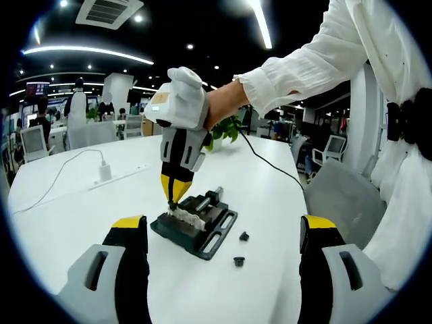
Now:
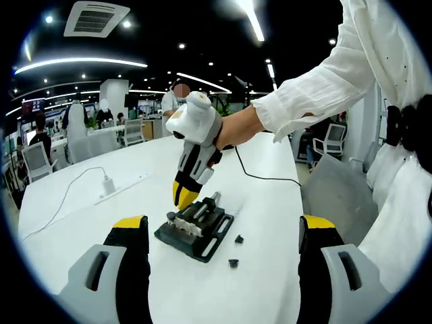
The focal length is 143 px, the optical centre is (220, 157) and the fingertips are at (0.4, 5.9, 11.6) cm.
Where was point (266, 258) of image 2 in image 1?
[273, 256]
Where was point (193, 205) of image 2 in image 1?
[194, 198]
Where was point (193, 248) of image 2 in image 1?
[194, 242]
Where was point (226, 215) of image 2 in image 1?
[230, 211]
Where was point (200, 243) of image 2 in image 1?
[202, 238]
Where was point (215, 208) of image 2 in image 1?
[219, 203]
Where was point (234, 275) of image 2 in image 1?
[238, 273]
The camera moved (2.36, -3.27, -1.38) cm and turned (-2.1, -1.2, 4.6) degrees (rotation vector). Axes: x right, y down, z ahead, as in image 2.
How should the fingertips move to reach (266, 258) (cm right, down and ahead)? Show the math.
Same point in image 1: (273, 256)
Lens distortion: too large to triangulate
Estimated depth ≈ 21.9 cm
Right of the camera ≈ 9.1 cm
Down from the camera ≈ 19.9 cm
From the fingertips = (right, down, depth) - fingertips = (9.1, 19.9, 21.9) - (0.4, 5.9, 11.6) = (8.7, 14.0, 10.3) cm
Between the fingers? no
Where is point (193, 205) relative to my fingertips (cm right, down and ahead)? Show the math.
Same point in image 1: (194, 198)
Lens distortion: too large to triangulate
Estimated depth ≈ 35.0 cm
Right of the camera ≈ -7.1 cm
Down from the camera ≈ 12.4 cm
From the fingertips = (right, down, depth) - fingertips = (-7.1, 12.4, 35.0) - (0.4, 5.9, 11.6) = (-7.5, 6.5, 23.4) cm
Between the fingers? no
